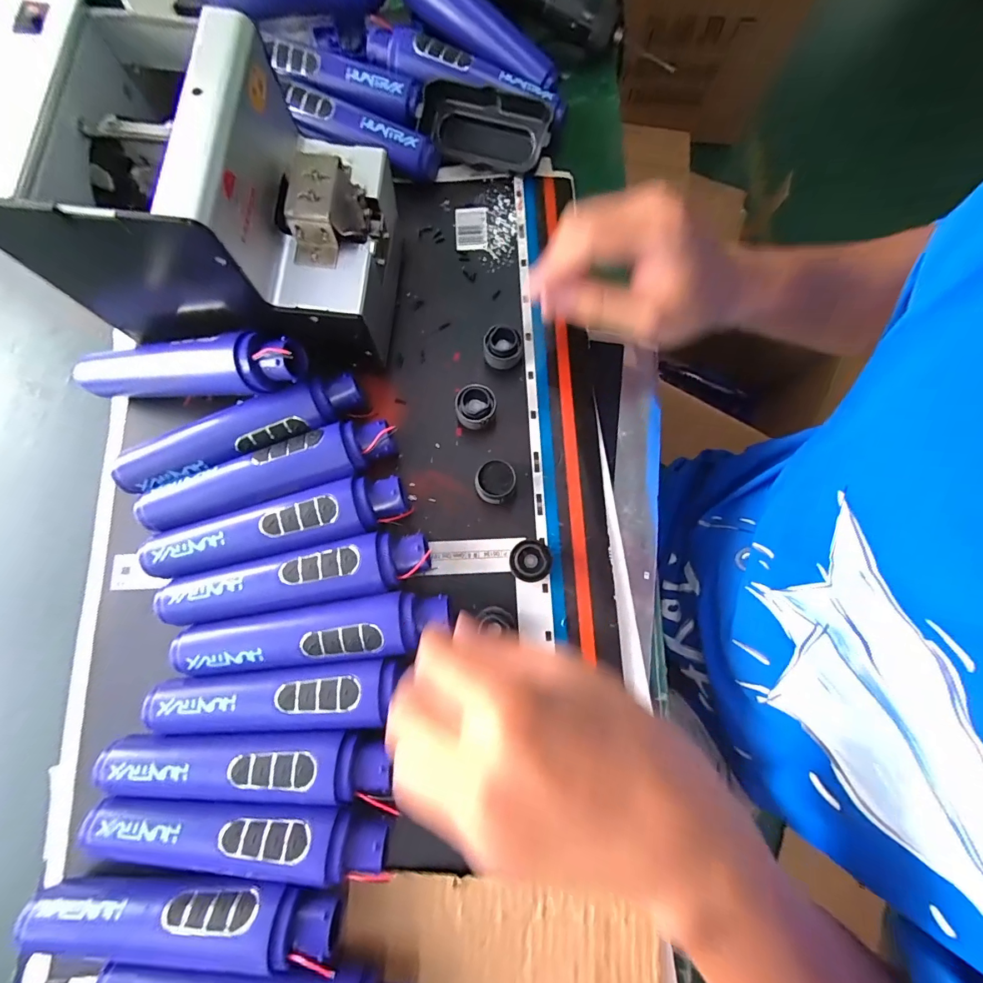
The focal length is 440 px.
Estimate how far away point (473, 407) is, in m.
0.316
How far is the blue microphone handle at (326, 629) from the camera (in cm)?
28.9
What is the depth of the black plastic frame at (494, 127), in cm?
36.9
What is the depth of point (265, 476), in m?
0.290
